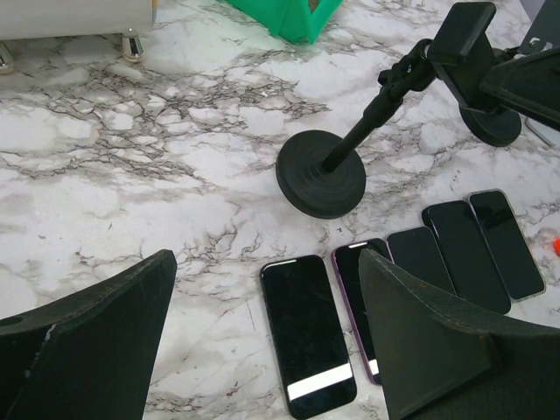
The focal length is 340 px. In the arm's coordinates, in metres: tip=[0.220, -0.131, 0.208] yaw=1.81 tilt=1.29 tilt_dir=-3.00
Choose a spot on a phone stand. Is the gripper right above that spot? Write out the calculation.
Phone stand: at (494, 87)
Spot straight below the gripper: (213, 313)
Offset right in the picture ≈ 0.140 m
Offset up in the picture ≈ 0.114 m
Picture right, in the arm's axes = (cos(yaw), sin(yaw)) = (cos(1.81), sin(1.81)) = (-0.237, 0.972)
Picture up, in the arm's axes = (-sin(yaw), cos(yaw)) = (-0.972, -0.237)
Move = offset right × picture right + offset up × picture up = 0.140 × (-0.237, 0.972) + 0.114 × (-0.972, -0.237) = (-0.144, 0.109) m
New position = tip + move = (0.220, -0.131) + (-0.144, 0.109) = (0.076, -0.022) m
Distance to move = √((-0.144)² + 0.109²) = 0.181 m
Lined up (within 0.02 m)? 0.181 ≥ 0.02, so no
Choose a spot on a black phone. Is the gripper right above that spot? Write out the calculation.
Black phone: at (451, 220)
Spot straight below the gripper: (213, 313)
Offset right in the picture ≈ 0.292 m
Offset up in the picture ≈ 0.122 m
Picture right, in the arm's axes = (cos(yaw), sin(yaw)) = (cos(1.81), sin(1.81)) = (-0.237, 0.972)
Picture up, in the arm's axes = (-sin(yaw), cos(yaw)) = (-0.972, -0.237)
Move = offset right × picture right + offset up × picture up = 0.292 × (-0.237, 0.972) + 0.122 × (-0.972, -0.237) = (-0.188, 0.255) m
New position = tip + move = (0.220, -0.131) + (-0.188, 0.255) = (0.032, 0.124) m
Distance to move = √((-0.188)² + 0.255²) = 0.317 m
Lined up (within 0.02 m)? 0.317 ≥ 0.02, so no
